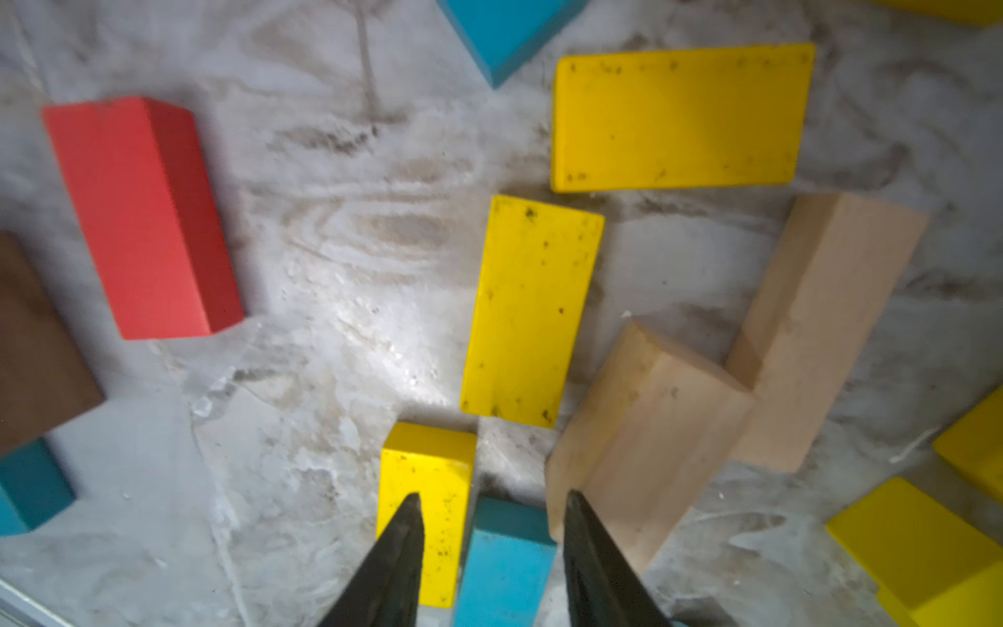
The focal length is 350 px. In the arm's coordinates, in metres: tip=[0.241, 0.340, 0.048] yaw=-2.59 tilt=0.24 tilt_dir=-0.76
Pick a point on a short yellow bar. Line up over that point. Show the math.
Short yellow bar: at (428, 467)
Where the gripper would land: (501, 442)
Error right in the image: about -0.022 m
Error up in the image: about 0.001 m
Image right, in the arm's axes = (cos(yaw), sin(yaw)) = (cos(-2.59), sin(-2.59)) = (-0.852, -0.524)
Image up, in the arm's axes = (-sin(yaw), cos(yaw)) = (0.524, -0.852)
Move = error right * image right + error up * image up = -0.022 * (-0.852, -0.524) + 0.001 * (0.524, -0.852) = (0.019, 0.011) m
Goal = tip + move = (0.241, 0.340) + (0.019, 0.011) = (0.260, 0.351) m
Distance to move = sqrt(0.019^2 + 0.011^2) = 0.022 m
Already lined up (within 0.02 m)? 0.022 >= 0.02, so no
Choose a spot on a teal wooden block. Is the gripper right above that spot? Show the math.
Teal wooden block: at (504, 547)
Where the gripper would land: (501, 442)
Error right in the image: about 0.002 m
Error up in the image: about -0.029 m
Image right, in the arm's axes = (cos(yaw), sin(yaw)) = (cos(-2.59), sin(-2.59)) = (-0.852, -0.524)
Image up, in the arm's axes = (-sin(yaw), cos(yaw)) = (0.524, -0.852)
Move = error right * image right + error up * image up = 0.002 * (-0.852, -0.524) + (-0.029) * (0.524, -0.852) = (-0.017, 0.024) m
Goal = tip + move = (0.241, 0.340) + (-0.017, 0.024) = (0.224, 0.364) m
Distance to move = sqrt((-0.017)^2 + 0.024^2) = 0.029 m
Lined up (within 0.02 m)? 0.029 >= 0.02, so no
